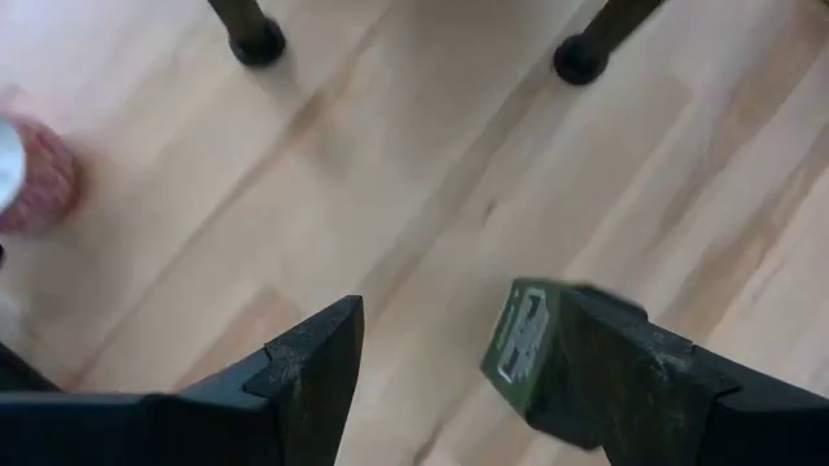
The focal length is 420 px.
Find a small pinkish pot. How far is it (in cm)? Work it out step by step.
Location: (39, 176)
Edge pixels: (38, 123), (38, 232)
Apparent size = 232 - 123 = 109 px
True size ≈ 5.5 cm
Depth = focal length × true size / apparent size = 420 × 5.5 / 109 = 21.2 cm
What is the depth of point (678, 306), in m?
0.240
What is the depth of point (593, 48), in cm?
21.3
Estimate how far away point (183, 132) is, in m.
0.228
